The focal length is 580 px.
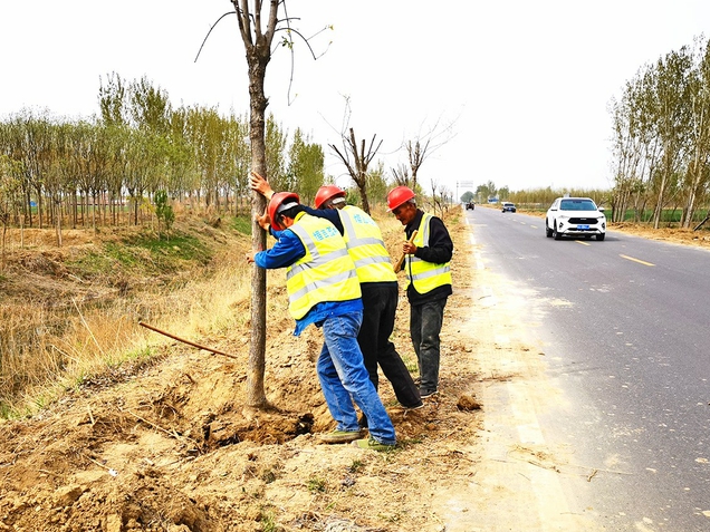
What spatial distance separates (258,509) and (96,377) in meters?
4.38

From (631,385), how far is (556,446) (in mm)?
1773

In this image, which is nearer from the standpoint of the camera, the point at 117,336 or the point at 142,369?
the point at 142,369

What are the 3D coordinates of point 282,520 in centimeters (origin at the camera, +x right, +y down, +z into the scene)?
(-40, 142, 318)

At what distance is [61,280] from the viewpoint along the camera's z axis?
18.4 meters

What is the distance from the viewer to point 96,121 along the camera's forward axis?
88.2 feet

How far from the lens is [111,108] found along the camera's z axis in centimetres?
3151

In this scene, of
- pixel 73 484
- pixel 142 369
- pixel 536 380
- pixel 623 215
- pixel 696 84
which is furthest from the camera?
pixel 623 215

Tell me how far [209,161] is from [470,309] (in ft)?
98.8

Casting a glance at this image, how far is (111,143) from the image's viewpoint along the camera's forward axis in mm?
25579

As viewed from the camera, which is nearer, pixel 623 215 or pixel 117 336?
pixel 117 336

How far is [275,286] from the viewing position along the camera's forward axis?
13.4 metres

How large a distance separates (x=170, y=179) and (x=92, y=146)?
5.20m

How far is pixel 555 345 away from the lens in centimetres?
706

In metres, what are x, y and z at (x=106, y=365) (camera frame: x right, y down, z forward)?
(-3.15, 1.26, 7.22)

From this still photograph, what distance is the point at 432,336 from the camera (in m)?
5.25

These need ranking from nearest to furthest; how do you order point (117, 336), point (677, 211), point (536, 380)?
point (536, 380), point (117, 336), point (677, 211)

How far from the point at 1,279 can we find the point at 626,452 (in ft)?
57.5

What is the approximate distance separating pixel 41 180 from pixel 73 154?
2094 mm

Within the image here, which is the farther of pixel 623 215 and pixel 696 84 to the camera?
pixel 623 215

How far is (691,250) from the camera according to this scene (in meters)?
18.5

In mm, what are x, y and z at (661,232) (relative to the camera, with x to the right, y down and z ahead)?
(14893, -1595, 28963)

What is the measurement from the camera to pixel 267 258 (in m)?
4.17
